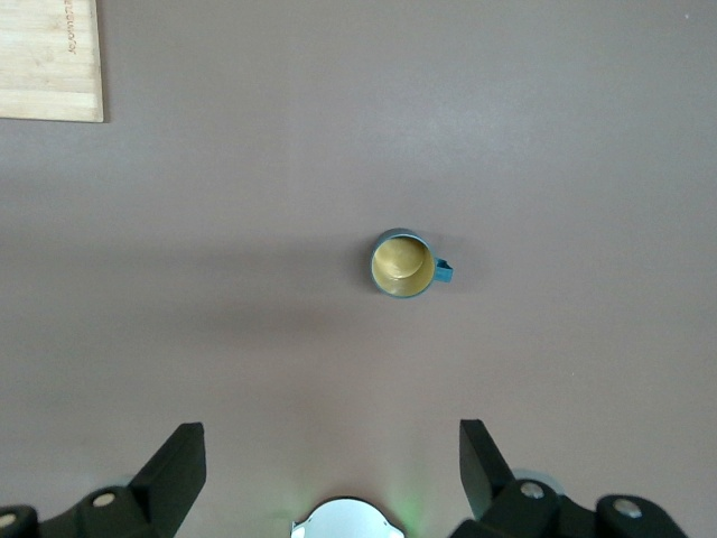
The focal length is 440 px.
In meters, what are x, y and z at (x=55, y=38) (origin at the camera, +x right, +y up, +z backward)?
(-0.417, 0.317, -0.587)

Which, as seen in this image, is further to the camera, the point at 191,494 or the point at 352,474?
the point at 352,474

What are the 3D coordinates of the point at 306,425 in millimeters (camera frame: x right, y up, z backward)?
(-88, -246, -690)

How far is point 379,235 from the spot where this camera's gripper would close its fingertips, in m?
0.48

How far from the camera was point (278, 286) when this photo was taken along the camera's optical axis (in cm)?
64.6

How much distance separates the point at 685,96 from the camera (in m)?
0.57

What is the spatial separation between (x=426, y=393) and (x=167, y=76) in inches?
23.32

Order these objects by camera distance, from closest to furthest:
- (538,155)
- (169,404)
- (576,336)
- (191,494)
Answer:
(191,494) < (538,155) < (576,336) < (169,404)

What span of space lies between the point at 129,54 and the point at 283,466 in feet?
2.16

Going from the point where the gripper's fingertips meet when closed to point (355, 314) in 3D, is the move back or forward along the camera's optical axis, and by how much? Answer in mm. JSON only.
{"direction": "forward", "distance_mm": 486}

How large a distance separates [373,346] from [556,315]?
10.78 inches

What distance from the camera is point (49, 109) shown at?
0.61 m

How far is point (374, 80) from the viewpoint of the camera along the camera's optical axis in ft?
1.91

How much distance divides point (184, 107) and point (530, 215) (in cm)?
50.8

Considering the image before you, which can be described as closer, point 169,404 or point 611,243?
point 611,243

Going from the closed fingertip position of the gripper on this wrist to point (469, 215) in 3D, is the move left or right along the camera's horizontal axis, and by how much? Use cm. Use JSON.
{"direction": "right", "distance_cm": 16.4}

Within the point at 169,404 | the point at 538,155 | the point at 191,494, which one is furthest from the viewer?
the point at 169,404

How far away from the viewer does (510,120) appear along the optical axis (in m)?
0.58

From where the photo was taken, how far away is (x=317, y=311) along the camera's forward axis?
25.63 inches

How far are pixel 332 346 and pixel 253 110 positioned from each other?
359mm

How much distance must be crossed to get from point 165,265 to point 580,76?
2.099 ft

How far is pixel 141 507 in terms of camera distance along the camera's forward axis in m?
0.11

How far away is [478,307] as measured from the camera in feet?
2.10

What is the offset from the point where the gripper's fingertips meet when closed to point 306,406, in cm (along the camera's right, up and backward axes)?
(-7.6, -15.4, -51.9)

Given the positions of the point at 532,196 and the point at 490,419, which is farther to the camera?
the point at 490,419

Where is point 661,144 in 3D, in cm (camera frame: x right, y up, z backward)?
(40.6, 17.2, -58.1)

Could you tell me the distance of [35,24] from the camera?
58.4cm
